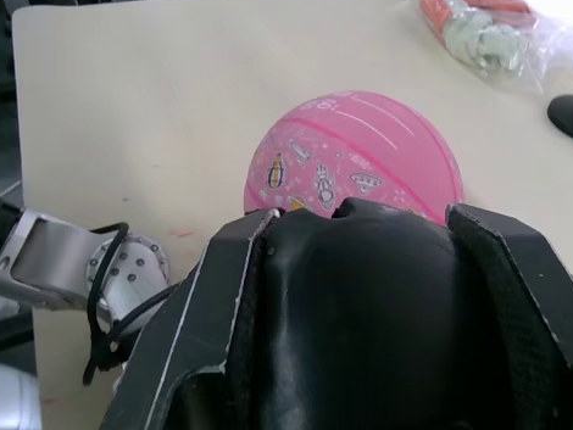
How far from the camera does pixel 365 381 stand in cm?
6.5

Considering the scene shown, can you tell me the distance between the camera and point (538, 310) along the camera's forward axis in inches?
2.34

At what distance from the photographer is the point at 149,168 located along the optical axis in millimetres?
529

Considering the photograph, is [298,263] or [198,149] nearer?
[298,263]

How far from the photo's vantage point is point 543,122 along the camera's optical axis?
61.7 cm

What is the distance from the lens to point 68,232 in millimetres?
350

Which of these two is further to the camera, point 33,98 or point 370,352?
point 33,98

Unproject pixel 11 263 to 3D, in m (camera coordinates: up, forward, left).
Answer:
(-0.032, 0.323, 0.179)

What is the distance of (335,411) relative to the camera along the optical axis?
6.4cm

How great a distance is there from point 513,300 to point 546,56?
688 millimetres

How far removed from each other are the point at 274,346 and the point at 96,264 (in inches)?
11.78

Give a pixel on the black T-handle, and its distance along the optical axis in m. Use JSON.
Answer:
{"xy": [365, 331], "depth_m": 0.067}

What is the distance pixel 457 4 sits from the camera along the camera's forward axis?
2.299 feet

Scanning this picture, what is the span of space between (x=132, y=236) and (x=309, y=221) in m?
0.296

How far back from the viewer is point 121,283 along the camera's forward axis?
1.099 ft

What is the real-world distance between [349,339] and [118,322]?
0.285 metres

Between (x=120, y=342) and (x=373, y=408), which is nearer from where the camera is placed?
(x=373, y=408)

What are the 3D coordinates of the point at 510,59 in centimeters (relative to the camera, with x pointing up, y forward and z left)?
(22.0, 63.9, -31.7)
